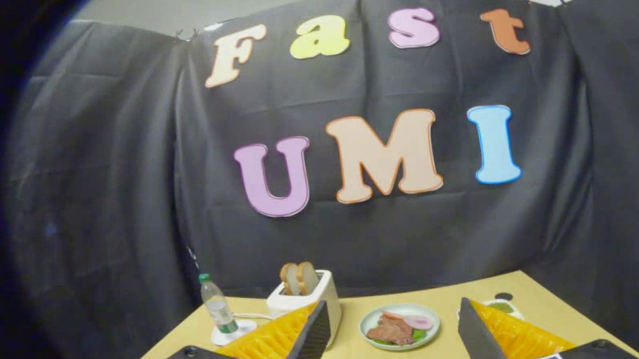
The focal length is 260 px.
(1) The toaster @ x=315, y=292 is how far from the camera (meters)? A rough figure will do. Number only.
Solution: 0.56
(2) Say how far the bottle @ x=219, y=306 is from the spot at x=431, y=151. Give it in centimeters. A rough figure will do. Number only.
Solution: 83
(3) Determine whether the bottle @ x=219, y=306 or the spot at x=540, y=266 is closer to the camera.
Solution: bottle @ x=219, y=306
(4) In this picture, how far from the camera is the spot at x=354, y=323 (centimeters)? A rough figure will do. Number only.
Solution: 62
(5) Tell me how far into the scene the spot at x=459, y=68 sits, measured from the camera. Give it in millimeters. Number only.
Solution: 786
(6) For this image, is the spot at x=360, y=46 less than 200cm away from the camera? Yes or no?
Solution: Yes
